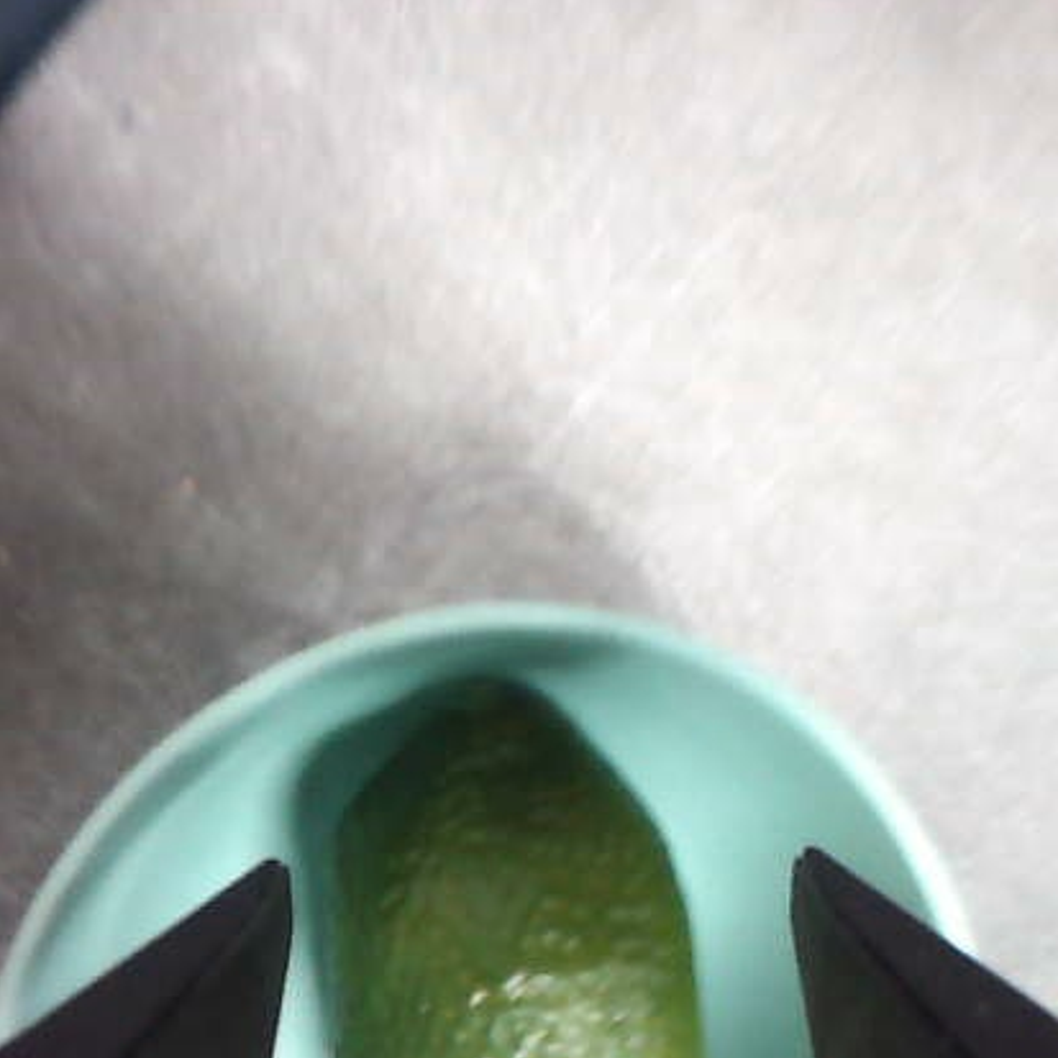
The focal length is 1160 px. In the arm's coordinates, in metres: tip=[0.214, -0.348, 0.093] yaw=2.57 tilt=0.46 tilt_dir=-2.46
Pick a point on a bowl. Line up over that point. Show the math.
Bowl: at (746, 780)
Spot straight below the gripper: (526, 859)
Offset right in the picture: about 0.034 m
Offset up in the picture: about 0.009 m
Picture right, in the arm's axes = (cos(yaw), sin(yaw)) = (cos(2.57), sin(2.57)) = (-0.841, 0.541)
Picture up, in the arm's axes = (-sin(yaw), cos(yaw)) = (-0.541, -0.841)
Move = offset right * picture right + offset up * picture up = 0.034 * (-0.841, 0.541) + 0.009 * (-0.541, -0.841) = (-0.033, 0.011) m
Goal = tip + move = (0.214, -0.348) + (-0.033, 0.011) = (0.181, -0.337) m
Distance to move = sqrt((-0.033)^2 + 0.011^2) = 0.035 m
Lined up before the move (within 0.02 m)? 0.035 >= 0.02, so no
